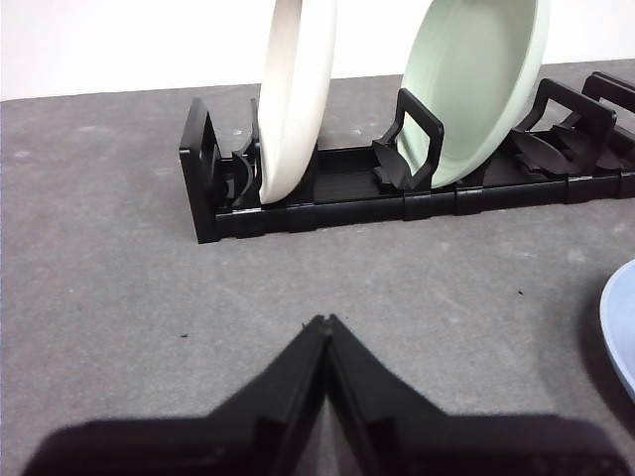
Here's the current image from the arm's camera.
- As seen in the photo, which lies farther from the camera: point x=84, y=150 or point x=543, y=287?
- point x=84, y=150
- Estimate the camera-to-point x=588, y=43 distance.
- about 76.9 cm
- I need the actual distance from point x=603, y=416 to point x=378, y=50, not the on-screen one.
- about 63.6 cm
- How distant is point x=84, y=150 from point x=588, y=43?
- about 80.0 cm
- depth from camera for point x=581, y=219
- about 37.1 cm
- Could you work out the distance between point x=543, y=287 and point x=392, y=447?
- about 28.8 cm
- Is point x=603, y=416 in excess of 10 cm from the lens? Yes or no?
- yes
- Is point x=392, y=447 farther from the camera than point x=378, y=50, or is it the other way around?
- point x=378, y=50
